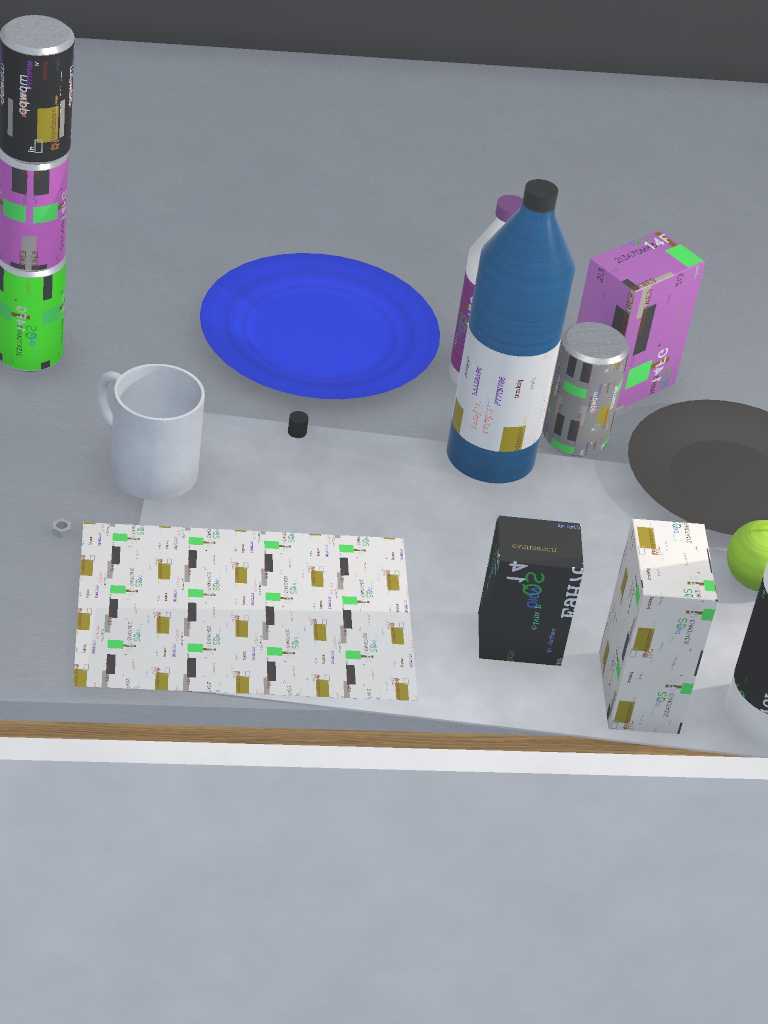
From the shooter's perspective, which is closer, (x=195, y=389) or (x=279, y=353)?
(x=195, y=389)

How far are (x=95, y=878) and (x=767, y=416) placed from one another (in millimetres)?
1008

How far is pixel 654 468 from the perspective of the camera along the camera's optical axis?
230.7 centimetres

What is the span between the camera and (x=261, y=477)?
88.36 inches

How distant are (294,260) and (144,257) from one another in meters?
0.159

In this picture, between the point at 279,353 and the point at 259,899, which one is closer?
the point at 259,899

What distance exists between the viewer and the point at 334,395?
2.330 metres

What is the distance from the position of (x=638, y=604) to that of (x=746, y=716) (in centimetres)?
16.8

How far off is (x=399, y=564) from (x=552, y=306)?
0.275 m

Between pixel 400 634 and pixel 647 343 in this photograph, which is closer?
pixel 400 634

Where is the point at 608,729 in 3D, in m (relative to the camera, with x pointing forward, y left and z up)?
(2.047, -0.195, -0.189)

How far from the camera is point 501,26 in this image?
284.3 centimetres

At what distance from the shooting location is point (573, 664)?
6.898ft

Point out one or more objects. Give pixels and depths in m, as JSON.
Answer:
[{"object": "can", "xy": [32, 317], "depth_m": 2.278}, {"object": "bottle", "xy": [512, 342], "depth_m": 2.167}]

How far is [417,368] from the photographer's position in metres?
2.379

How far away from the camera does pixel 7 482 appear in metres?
2.200

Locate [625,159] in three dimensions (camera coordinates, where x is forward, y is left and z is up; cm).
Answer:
(275.1, -28.2, 41.1)

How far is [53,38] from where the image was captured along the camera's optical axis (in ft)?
6.893
